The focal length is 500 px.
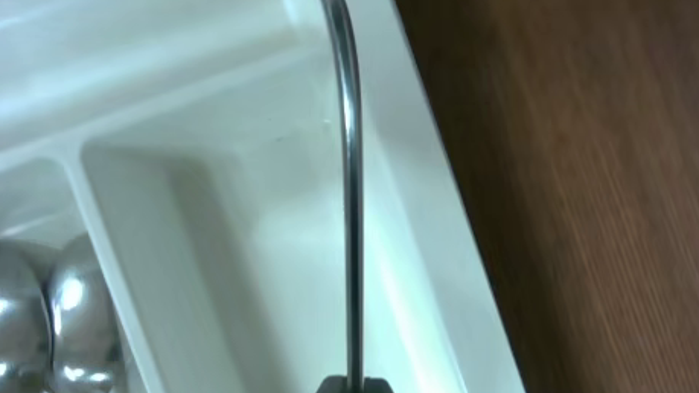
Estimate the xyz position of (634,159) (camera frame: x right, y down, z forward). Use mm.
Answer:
(129, -17, 224)

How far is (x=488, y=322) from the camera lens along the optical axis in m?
0.168

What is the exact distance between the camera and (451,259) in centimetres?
16.9

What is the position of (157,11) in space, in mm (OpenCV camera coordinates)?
(-85, -81, 221)

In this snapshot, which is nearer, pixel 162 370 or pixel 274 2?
pixel 162 370

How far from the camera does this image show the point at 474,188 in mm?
221

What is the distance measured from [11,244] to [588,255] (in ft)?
0.829

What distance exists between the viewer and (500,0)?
0.226 meters

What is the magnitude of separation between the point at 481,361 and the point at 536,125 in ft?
0.367

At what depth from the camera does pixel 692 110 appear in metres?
0.226

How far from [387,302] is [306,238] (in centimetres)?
4.5

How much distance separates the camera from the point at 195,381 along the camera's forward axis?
18.5 cm

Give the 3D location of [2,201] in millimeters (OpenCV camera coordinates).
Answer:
(-139, 2, 197)

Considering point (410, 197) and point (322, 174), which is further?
point (322, 174)

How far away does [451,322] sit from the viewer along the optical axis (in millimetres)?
168

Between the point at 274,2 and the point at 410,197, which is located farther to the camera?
the point at 274,2

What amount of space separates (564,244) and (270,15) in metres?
0.166

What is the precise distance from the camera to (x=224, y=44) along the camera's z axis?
222 millimetres

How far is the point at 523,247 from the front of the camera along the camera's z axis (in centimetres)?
22.0

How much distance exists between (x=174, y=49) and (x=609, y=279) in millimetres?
220

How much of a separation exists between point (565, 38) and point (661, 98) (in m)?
0.052
